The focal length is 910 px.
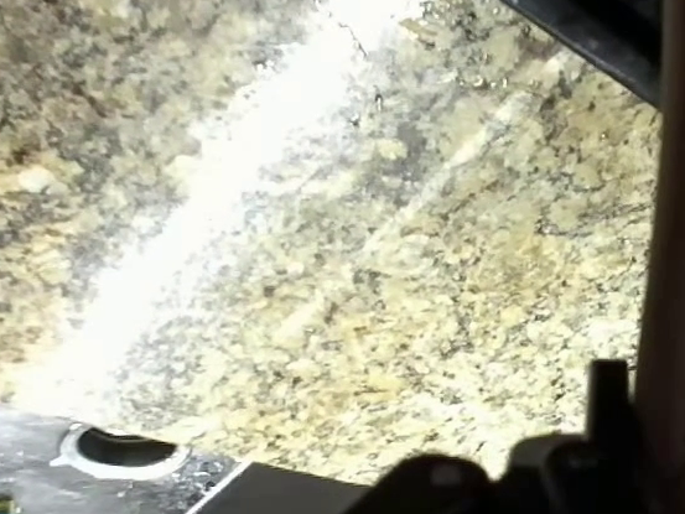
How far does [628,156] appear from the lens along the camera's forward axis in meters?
0.455

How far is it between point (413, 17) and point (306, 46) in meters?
0.046

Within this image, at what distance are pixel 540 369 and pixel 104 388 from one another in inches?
10.67

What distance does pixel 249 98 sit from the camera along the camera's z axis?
1.374ft

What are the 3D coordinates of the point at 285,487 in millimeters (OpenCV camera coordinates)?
(-54, 222, 888)

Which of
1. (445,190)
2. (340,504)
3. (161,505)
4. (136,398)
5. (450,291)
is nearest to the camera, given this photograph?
(445,190)

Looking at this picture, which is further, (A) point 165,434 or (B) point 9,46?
(A) point 165,434

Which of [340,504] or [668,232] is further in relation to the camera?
[340,504]

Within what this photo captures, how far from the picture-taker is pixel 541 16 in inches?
12.57

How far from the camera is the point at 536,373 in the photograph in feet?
1.962

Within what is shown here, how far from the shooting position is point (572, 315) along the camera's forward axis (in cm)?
55.3

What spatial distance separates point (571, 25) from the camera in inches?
12.71

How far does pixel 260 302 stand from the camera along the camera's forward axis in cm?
52.3

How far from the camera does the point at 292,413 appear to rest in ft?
2.003

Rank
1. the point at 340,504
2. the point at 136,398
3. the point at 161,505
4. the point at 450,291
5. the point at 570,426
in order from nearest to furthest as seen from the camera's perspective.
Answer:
the point at 450,291, the point at 136,398, the point at 570,426, the point at 340,504, the point at 161,505

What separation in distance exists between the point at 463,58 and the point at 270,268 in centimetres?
16.2

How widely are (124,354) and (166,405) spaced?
58 millimetres

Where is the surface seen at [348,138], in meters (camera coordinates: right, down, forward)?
(0.004, -0.055, 0.438)

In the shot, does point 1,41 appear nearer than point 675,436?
No

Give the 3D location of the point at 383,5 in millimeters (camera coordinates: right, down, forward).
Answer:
(18, -103, 387)

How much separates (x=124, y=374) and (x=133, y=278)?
0.088m

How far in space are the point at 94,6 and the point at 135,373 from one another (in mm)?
246

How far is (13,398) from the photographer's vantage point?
0.575 meters
